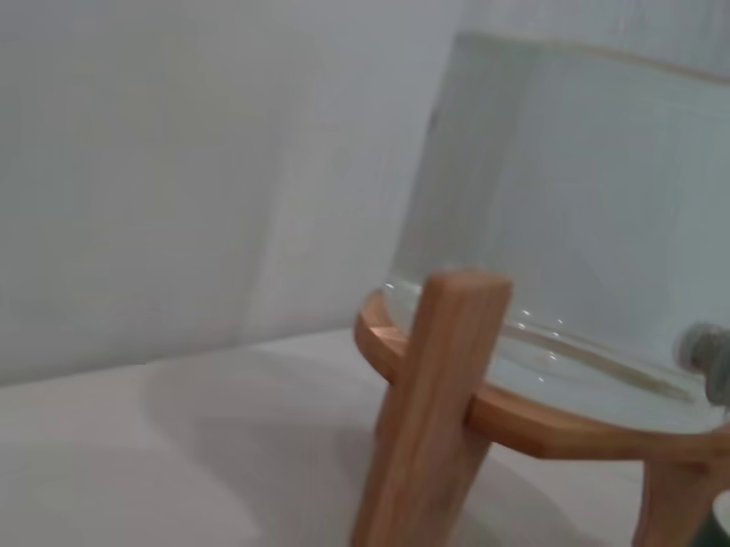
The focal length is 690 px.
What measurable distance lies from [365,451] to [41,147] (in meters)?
0.23

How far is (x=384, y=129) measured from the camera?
52.4cm

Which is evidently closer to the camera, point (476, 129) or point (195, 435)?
point (476, 129)

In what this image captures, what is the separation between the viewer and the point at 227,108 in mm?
411

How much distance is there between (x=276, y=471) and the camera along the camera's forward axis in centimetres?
34.6

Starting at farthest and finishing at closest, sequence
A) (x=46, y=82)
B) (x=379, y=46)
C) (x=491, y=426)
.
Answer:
(x=379, y=46) → (x=46, y=82) → (x=491, y=426)

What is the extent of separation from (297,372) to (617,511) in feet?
0.69

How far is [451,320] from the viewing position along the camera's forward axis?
0.671 feet

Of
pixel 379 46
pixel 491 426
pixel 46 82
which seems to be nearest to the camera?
pixel 491 426

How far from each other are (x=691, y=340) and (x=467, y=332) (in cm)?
8.2

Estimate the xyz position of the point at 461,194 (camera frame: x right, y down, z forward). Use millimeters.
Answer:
(39, -31, 259)

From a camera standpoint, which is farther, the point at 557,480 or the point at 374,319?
the point at 557,480

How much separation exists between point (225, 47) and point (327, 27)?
3.13 inches

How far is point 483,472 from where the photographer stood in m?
0.40

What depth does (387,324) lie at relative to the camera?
273mm

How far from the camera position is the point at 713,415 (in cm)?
24.3

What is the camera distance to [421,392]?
20.9 centimetres

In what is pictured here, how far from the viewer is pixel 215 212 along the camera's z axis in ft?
1.43

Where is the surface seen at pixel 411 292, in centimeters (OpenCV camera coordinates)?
(2.1, 0.6, 27.3)

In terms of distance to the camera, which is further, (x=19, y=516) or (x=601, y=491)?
(x=601, y=491)

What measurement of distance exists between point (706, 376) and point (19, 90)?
0.31 m

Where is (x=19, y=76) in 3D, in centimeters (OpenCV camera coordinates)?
(-15.5, -9.2, 32.2)

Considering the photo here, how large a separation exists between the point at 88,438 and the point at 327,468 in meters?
0.12
